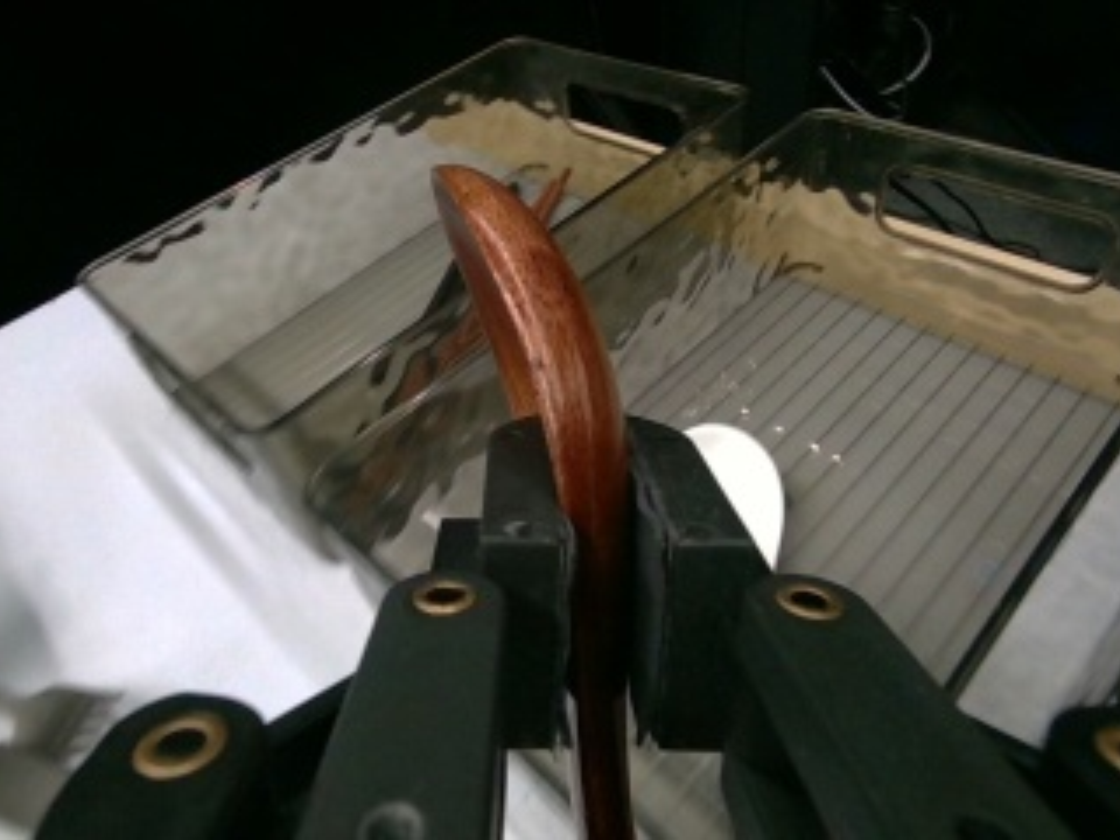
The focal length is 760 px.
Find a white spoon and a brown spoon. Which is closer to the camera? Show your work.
White spoon: at (736, 460), depth ≈ 25.9 cm
Brown spoon: at (526, 288), depth ≈ 8.9 cm
Comparison: 8.9 < 25.9
Answer: brown spoon
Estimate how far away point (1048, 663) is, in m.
0.22
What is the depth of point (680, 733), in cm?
7.6
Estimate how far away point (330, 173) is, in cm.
37.8
